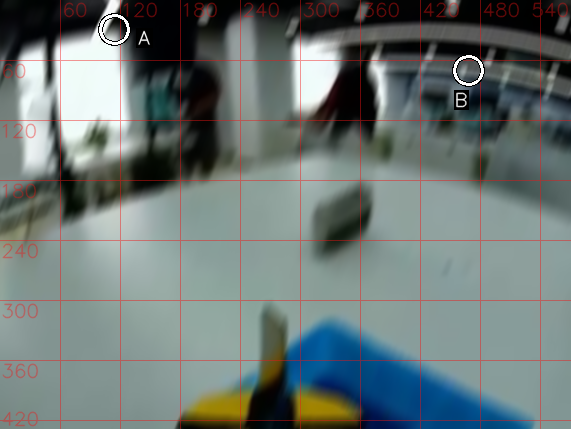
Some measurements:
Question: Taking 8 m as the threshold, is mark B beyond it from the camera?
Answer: no

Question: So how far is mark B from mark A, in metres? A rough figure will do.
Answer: about 6.1 m

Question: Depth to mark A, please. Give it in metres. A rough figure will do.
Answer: about 3.2 m

